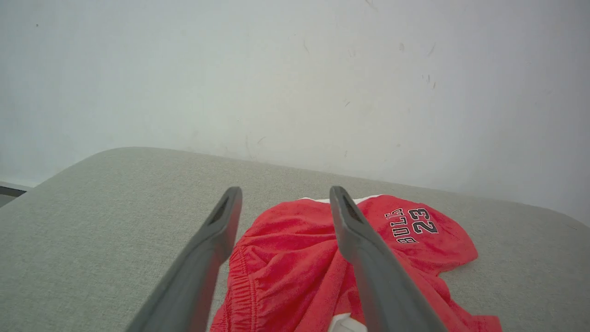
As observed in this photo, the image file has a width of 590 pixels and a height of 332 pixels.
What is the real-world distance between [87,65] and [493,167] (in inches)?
42.85

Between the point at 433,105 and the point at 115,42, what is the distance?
76.2 cm

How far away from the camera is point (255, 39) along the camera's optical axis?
49.2 cm

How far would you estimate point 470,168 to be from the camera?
602 millimetres

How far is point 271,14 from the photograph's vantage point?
46.7cm

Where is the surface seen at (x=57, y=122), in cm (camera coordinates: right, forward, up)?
(-68.5, 62.7, 10.7)

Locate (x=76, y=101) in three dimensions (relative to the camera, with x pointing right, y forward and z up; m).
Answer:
(-0.591, 0.594, 0.158)

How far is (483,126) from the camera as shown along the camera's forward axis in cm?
54.6

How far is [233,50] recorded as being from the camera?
507 mm

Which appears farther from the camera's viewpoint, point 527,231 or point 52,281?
point 527,231

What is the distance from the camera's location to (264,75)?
52.9cm

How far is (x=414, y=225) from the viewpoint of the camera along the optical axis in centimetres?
28.7

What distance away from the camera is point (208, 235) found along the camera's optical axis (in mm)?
74

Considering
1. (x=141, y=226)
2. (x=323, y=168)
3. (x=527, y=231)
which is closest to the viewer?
(x=141, y=226)

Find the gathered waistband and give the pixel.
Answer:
(244, 286)

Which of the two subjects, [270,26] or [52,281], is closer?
[52,281]

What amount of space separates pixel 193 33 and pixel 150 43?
10.8 cm

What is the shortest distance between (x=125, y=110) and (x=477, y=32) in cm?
85.5
